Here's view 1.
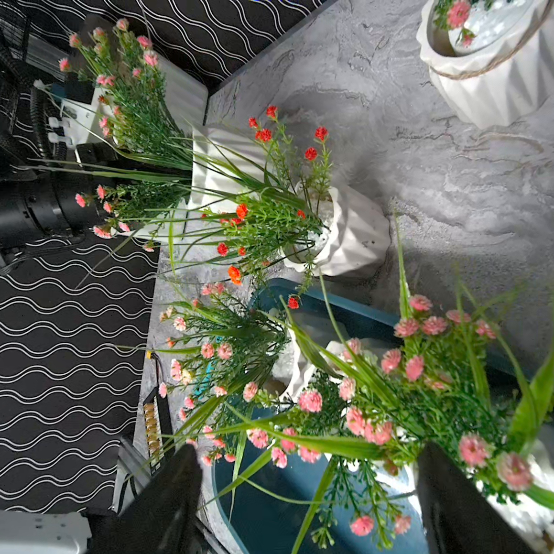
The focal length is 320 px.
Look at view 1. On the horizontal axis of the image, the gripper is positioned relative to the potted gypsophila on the left.
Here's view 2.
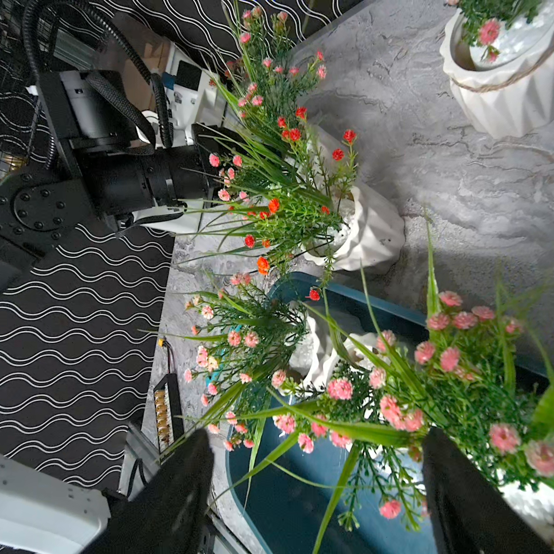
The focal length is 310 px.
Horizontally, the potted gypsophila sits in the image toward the right.
